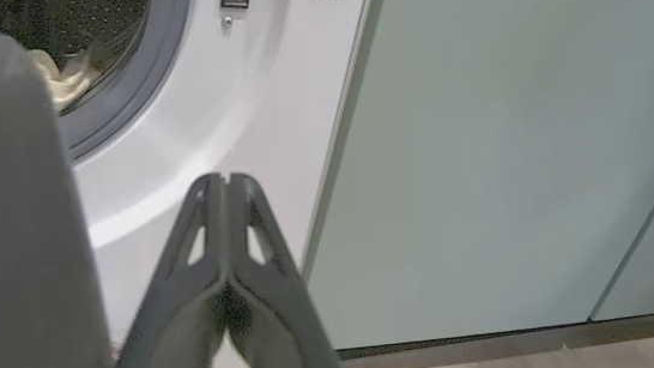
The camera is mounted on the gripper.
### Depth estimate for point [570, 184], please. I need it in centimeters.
Close to 65.7 cm.

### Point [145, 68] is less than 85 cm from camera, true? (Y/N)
Y

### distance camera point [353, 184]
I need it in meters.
I'd estimate 0.547 m.

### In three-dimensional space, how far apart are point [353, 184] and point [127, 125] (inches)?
Best guess: 8.3 in.

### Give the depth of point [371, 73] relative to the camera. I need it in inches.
Point [371, 73] sits about 18.8 in away.

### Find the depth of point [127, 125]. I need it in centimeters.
45.3 cm.

